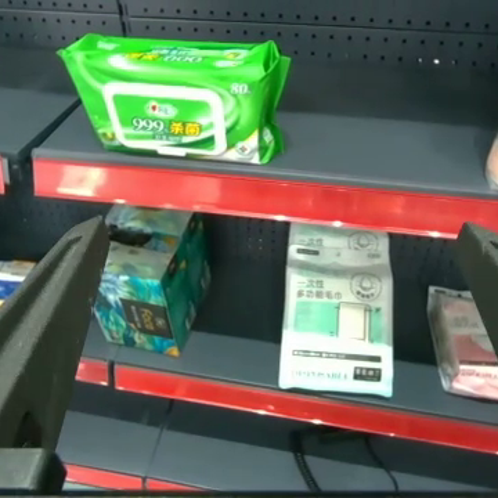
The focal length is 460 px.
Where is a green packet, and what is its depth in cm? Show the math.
Position in the image: (179, 97)
Edge pixels: (79, 95), (276, 103)
Apparent span = √((276 − 79)² + (103 − 95)²) = 197 px
Physical span ≈ 17.9 cm
Distance from the camera = focal length × physical span ÷ apparent span = 460 × 17.9 ÷ 197 = 41.8 cm
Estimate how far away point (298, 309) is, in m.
0.690
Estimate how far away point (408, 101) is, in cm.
55.0
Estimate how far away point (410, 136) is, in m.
0.491
